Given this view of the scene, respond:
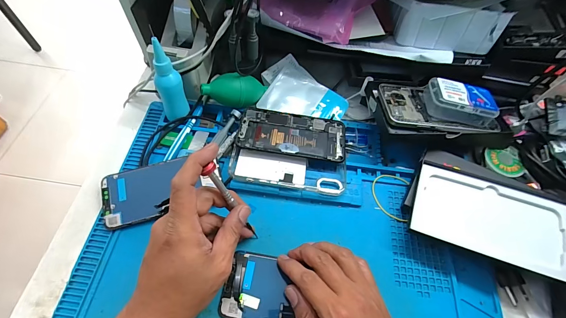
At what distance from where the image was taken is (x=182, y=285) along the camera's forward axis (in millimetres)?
246

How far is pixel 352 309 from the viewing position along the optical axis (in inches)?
10.12

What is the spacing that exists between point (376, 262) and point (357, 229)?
0.146 ft

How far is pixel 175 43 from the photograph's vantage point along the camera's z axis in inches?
17.03

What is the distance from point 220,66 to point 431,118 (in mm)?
313

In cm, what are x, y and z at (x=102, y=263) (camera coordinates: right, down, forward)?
(-20.6, 11.9, 32.8)

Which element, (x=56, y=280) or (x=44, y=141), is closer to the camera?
(x=56, y=280)

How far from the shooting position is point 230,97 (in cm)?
41.3

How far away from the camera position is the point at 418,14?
15.41 inches

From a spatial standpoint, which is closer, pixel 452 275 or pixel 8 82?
pixel 452 275

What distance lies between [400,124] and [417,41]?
13.9 centimetres

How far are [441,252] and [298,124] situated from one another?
246mm

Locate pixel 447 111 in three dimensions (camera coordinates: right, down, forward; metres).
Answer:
(0.228, -0.065, 0.398)

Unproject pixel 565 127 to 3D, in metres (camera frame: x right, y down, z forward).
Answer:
(0.394, -0.043, 0.400)

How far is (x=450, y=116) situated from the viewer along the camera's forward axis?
39.4 cm

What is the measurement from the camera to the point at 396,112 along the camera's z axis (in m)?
0.378

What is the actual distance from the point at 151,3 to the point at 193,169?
12.05 inches

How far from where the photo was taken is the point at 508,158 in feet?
1.329

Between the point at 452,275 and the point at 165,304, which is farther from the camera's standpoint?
the point at 452,275

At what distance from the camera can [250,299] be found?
315 mm

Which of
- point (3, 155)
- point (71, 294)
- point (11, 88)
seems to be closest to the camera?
point (71, 294)

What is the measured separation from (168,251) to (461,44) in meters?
0.459

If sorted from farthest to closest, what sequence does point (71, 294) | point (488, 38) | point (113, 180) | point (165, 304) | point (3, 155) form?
point (3, 155) > point (488, 38) > point (113, 180) > point (71, 294) > point (165, 304)
